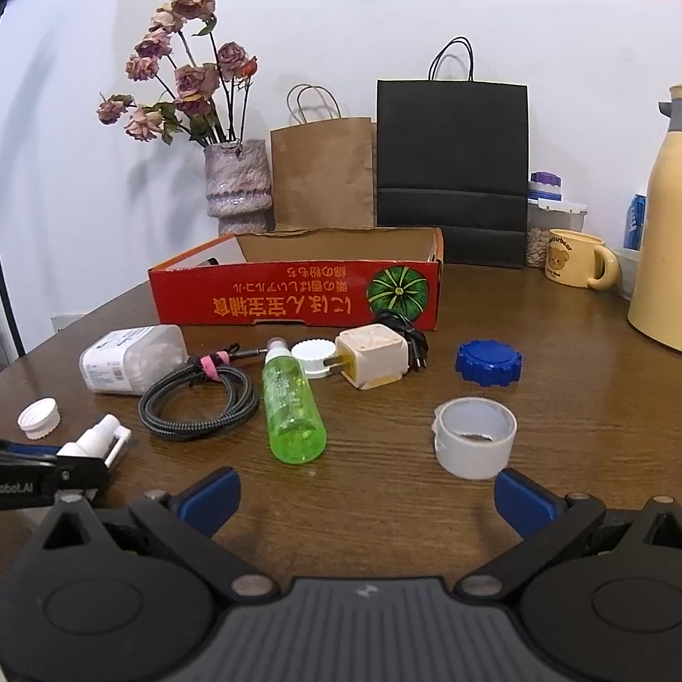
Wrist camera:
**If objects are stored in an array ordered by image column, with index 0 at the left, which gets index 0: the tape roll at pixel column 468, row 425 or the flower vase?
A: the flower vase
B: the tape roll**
A

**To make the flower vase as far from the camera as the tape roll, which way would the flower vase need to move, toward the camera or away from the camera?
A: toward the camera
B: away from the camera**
A

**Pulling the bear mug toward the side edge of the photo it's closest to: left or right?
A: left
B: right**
B

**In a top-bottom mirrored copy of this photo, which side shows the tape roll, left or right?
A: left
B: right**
B

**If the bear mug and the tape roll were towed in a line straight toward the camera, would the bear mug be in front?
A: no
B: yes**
A

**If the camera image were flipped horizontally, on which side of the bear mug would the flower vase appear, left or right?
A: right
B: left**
A

